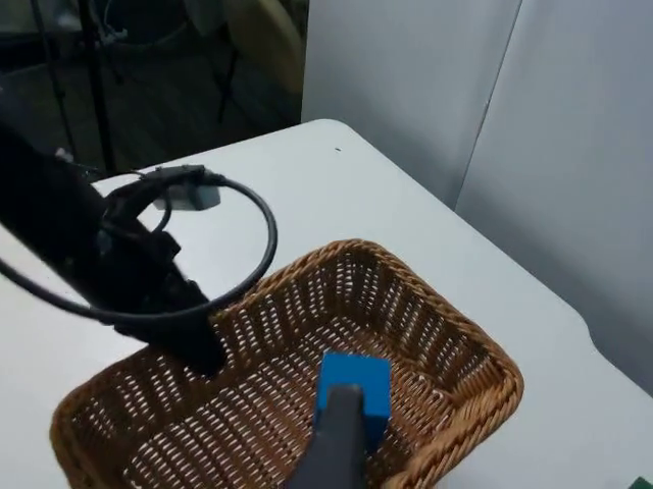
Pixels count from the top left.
What's the depth to pixel 136,23?
A. 241.1 inches B. 74.4 inches C. 110.1 inches D. 162.9 inches
-> C
If I'm looking through this camera, how far away is pixel 629,45?
A. 24.6 inches B. 44.6 inches
-> A
Tell me the distance from the viewpoint to pixel 645,303.
A. 17.7 inches B. 28.1 inches C. 11.2 inches
-> B
Quick one: pixel 27,317 or pixel 461,395, which is farther out from the camera?
A. pixel 27,317 B. pixel 461,395
-> A
Find the distance between pixel 501,251 and the camera.
A. 31.7 inches B. 50.9 inches C. 19.7 inches
-> A
Compute the depth of pixel 130,321 in camera coordinates.
A. 26.3 inches B. 14.5 inches C. 4.5 inches D. 8.1 inches
-> B
Q: distance between pixel 130,321 and pixel 136,23?
A. 108.7 inches B. 56.4 inches
-> A
